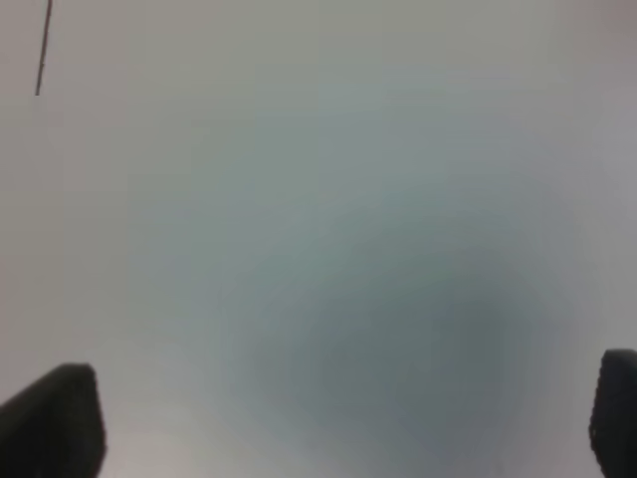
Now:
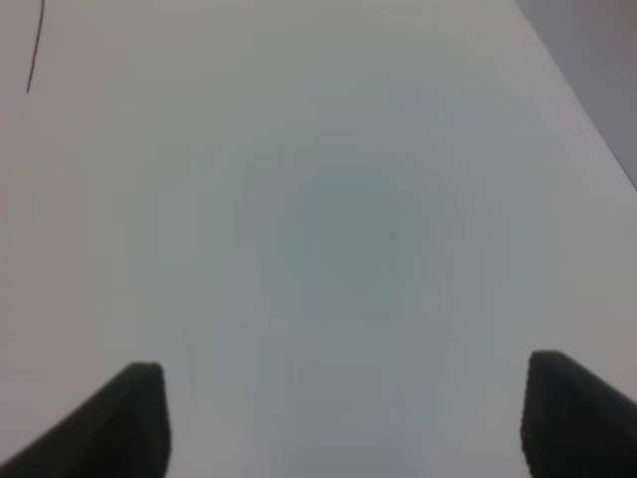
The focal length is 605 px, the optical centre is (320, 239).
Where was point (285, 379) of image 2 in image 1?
out of view
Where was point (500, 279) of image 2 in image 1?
out of view
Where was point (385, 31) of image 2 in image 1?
[563, 75]
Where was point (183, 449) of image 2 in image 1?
out of view
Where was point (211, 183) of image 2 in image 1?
[292, 323]
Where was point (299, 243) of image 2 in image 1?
[389, 449]
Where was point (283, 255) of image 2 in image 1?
[366, 465]
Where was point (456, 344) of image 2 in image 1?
out of view
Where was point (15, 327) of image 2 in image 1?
out of view
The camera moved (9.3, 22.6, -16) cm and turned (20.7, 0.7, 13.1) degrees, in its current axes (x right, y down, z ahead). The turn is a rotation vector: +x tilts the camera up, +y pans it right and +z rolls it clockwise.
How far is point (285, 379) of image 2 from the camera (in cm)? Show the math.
Match in image 1: out of view, so can't triangulate
Depth ≈ 38.5 cm
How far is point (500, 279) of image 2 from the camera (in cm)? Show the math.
Match in image 1: out of view, so can't triangulate
Depth ≈ 44.3 cm
